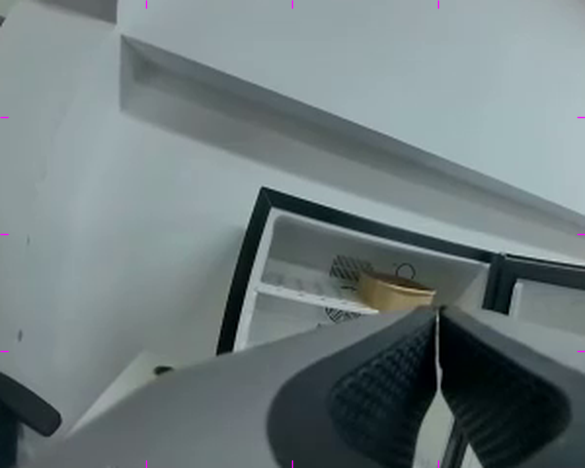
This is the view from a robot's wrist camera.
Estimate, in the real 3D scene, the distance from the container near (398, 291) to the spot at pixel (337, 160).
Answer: around 19.6 in
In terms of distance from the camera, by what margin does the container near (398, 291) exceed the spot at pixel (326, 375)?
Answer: around 14.8 in
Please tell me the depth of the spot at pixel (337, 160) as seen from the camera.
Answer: around 33.2 in
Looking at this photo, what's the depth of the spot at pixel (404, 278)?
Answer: around 24.8 in
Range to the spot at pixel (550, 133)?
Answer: around 27.7 in
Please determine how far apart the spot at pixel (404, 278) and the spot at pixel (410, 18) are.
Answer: around 28.7 in
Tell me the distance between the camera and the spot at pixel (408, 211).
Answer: around 34.0 in
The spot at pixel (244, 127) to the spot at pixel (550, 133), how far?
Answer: around 40.2 in
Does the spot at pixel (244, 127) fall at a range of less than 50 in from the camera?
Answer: yep
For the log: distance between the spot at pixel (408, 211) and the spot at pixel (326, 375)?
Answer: around 34.1 in
